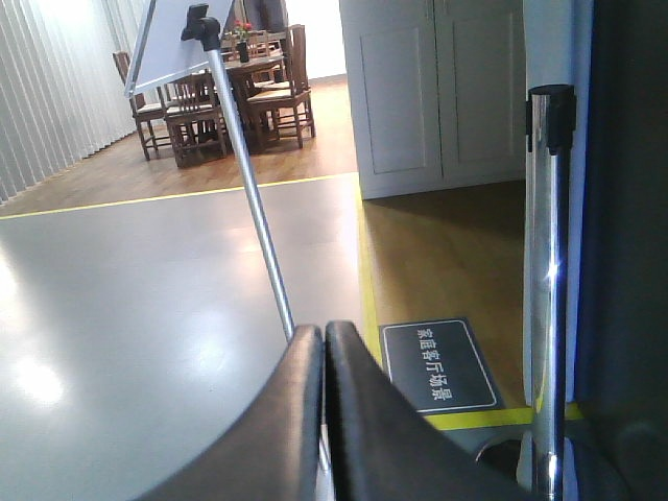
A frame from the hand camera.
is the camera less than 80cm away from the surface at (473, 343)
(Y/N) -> N.
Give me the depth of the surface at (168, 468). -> Looks like 135cm.
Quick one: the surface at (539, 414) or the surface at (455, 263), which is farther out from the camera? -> The surface at (455, 263) is more distant.
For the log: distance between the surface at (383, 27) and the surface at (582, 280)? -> Around 191cm, point to point.
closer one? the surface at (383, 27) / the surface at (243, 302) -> The surface at (243, 302) is closest.
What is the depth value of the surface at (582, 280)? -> Maybe 118cm.
